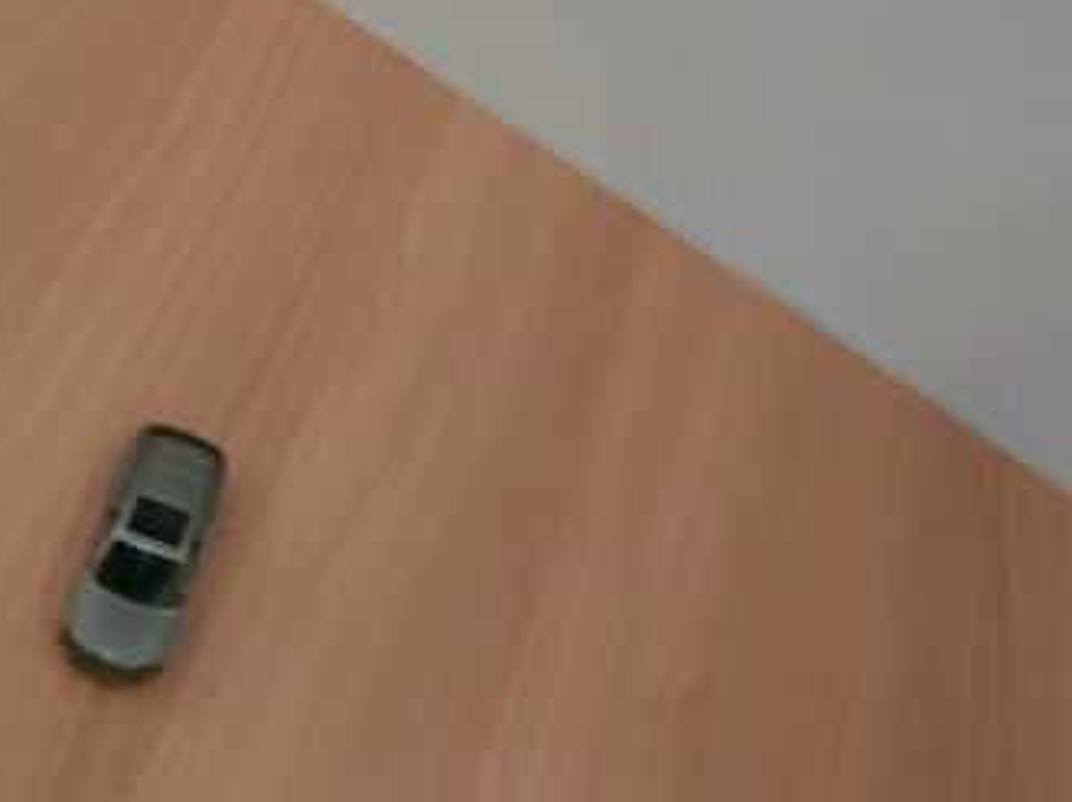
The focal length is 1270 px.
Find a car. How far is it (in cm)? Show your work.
Position in the image: (125, 614)
Edge pixels: (106, 672), (185, 433)
Apparent span = √((185 - 106)² + (672 - 433)²) = 252 px
Physical span ≈ 6.3 cm
Distance from the camera = focal length · physical span / apparent span = 1270 · 6.3 / 252 = 31.8 cm
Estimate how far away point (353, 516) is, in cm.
35.4
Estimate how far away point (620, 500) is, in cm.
39.6
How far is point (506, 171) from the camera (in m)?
0.43
